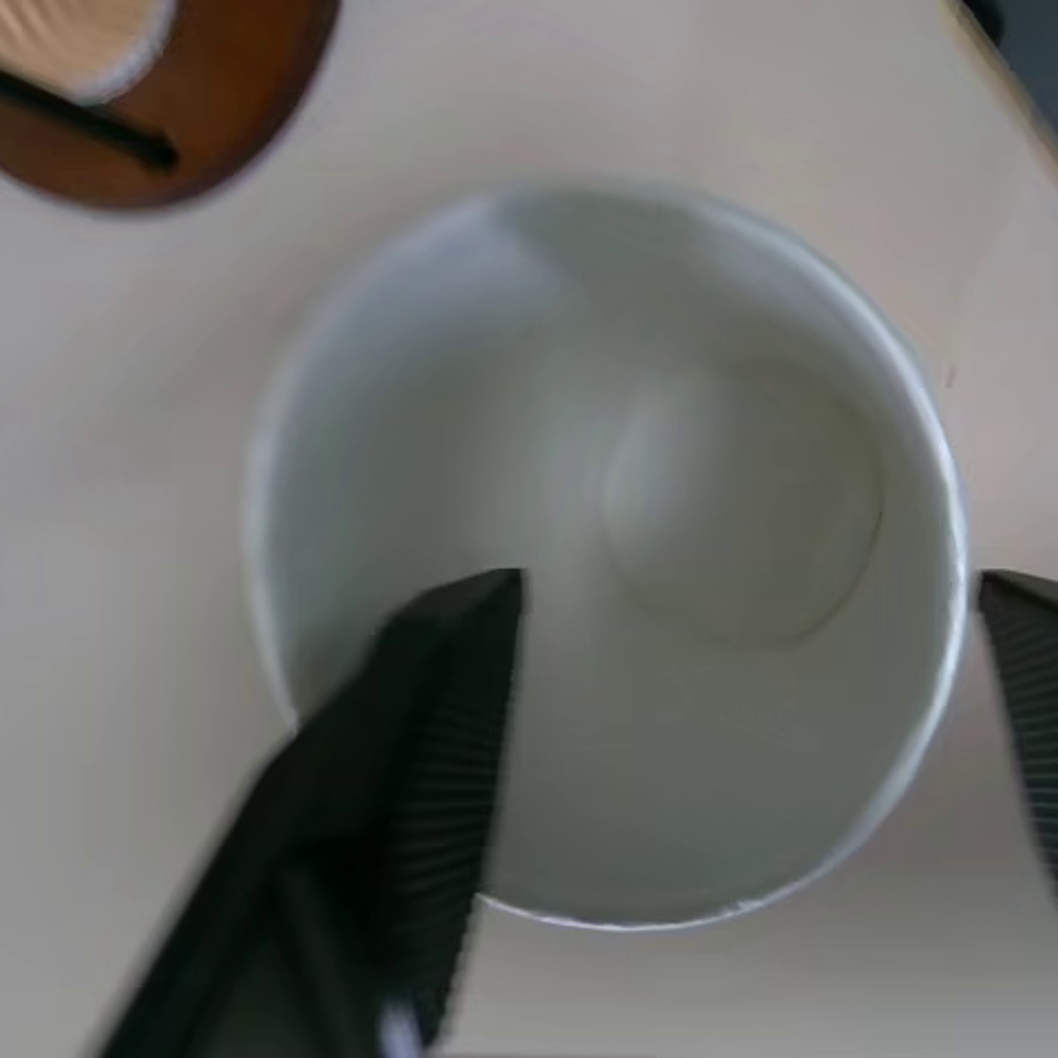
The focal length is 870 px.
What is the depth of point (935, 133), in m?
0.149
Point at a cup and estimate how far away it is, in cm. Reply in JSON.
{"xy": [616, 391], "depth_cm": 15.3}
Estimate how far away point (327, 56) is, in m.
0.175
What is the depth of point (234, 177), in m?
0.182
